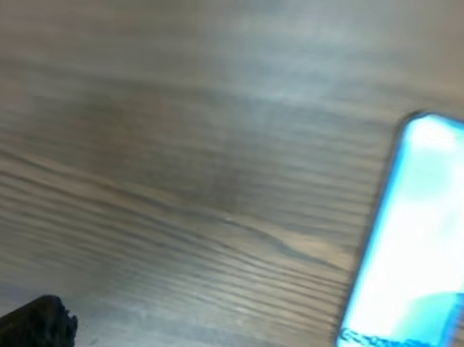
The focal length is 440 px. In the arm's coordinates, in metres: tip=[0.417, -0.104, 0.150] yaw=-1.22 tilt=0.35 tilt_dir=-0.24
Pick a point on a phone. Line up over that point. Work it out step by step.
Phone: at (455, 165)
Going straight down, the gripper lands at: (225, 180)
Offset right in the image ~ 0.136 m
Offset up in the image ~ 0.008 m
Image right, in the arm's axes = (cos(yaw), sin(yaw)) = (cos(-1.22), sin(-1.22)) = (0.344, -0.939)
Image up, in the arm's axes = (-sin(yaw), cos(yaw)) = (0.939, 0.344)
Move = offset right * image right + offset up * image up = 0.136 * (0.344, -0.939) + 0.008 * (0.939, 0.344) = (0.054, -0.125) m
Target = tip + move = (0.417, -0.104) + (0.054, -0.125) = (0.471, -0.229) m
Length of the move = sqrt(0.054**2 + (-0.125)**2) = 0.136 m
Already lined up (within 0.02 m)? 0.136 >= 0.02, so no
